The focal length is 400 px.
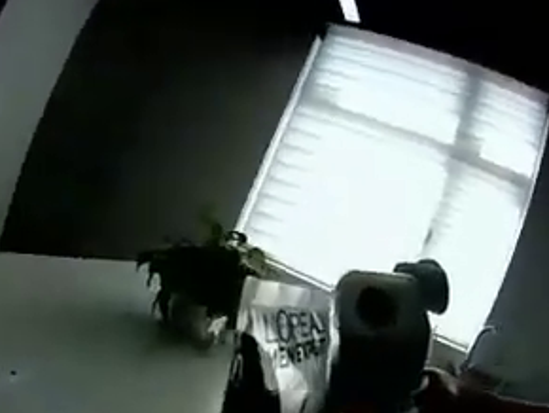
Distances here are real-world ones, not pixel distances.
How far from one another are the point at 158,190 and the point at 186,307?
77.99 inches

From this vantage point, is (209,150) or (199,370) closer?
(199,370)

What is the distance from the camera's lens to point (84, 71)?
3274mm

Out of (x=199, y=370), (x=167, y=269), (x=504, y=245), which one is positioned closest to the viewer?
(x=199, y=370)

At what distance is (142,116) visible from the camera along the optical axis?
3035mm

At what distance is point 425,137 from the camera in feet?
8.196

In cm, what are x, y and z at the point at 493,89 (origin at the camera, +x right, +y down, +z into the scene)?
(150.1, -82.6, 238.3)

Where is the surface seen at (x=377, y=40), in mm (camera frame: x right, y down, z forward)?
(752, -1218, 2684)

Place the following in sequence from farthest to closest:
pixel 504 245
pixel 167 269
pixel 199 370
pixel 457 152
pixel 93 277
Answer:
pixel 457 152
pixel 504 245
pixel 93 277
pixel 167 269
pixel 199 370

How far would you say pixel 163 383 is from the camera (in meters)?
0.789

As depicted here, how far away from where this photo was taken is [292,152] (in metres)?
2.778

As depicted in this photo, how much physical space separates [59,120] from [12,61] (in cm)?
102.0

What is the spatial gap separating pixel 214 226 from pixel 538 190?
6.927 ft

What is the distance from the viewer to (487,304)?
7.268 feet

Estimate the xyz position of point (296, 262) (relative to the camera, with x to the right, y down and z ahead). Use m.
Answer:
(0.146, 0.372, 2.655)

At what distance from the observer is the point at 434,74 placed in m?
2.532

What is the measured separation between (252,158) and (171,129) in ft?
2.330

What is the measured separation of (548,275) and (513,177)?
2.195 feet

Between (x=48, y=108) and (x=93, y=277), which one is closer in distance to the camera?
(x=93, y=277)

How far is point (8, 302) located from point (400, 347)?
2.997ft

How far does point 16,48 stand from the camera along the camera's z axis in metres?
2.248

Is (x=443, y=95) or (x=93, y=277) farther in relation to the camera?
(x=443, y=95)

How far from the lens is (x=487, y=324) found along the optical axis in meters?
2.150
